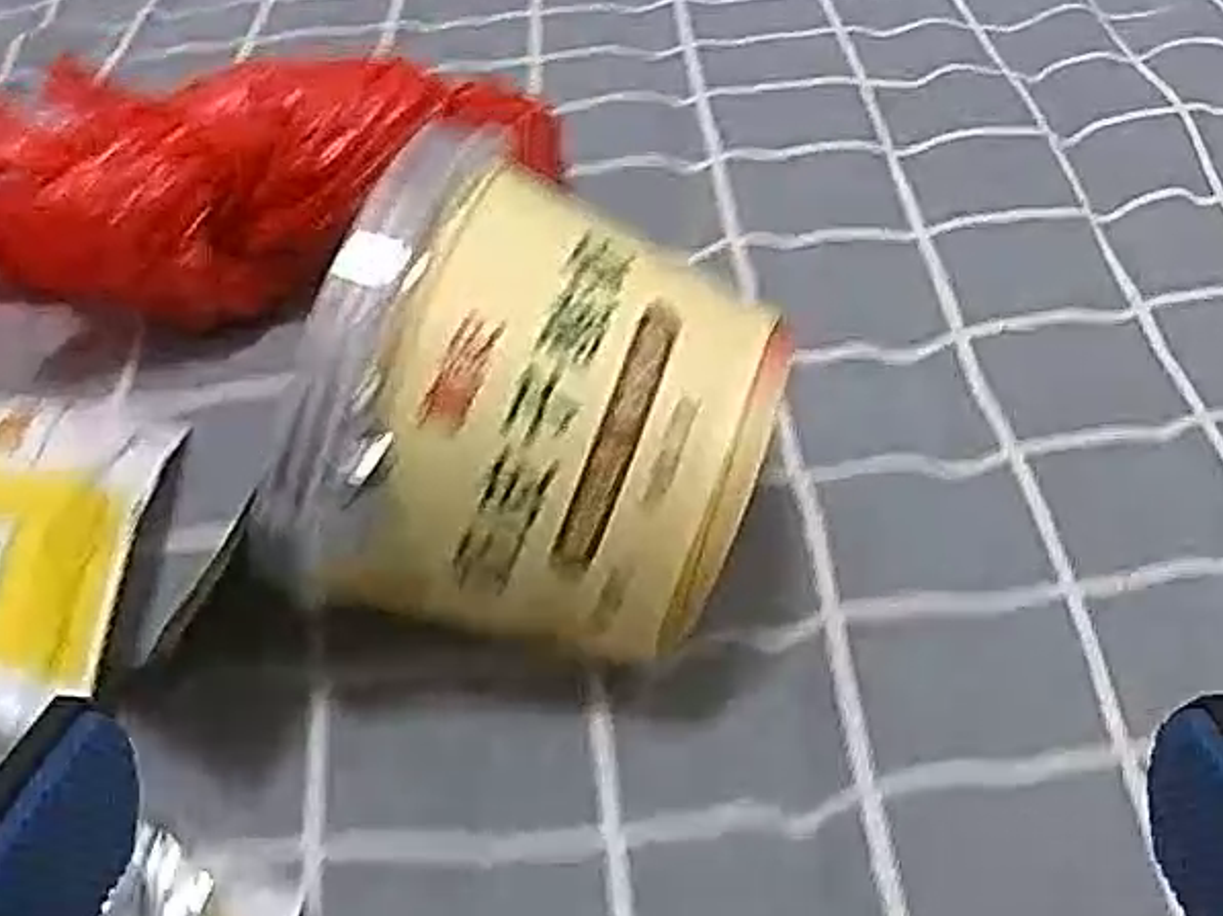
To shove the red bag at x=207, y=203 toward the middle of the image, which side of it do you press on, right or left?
Left
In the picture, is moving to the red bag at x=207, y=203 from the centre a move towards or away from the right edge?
Away from
